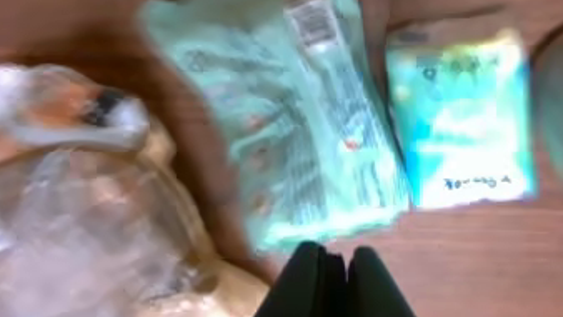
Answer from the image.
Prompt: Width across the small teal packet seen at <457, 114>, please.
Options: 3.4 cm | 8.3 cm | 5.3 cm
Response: 5.3 cm

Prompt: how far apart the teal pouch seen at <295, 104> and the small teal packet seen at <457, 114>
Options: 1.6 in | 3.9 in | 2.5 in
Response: 2.5 in

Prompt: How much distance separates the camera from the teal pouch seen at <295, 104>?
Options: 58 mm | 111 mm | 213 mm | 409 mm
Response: 213 mm

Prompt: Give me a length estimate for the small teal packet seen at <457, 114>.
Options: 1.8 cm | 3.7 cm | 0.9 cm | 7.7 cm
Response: 7.7 cm

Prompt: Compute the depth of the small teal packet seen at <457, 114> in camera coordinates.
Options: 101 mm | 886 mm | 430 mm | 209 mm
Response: 209 mm

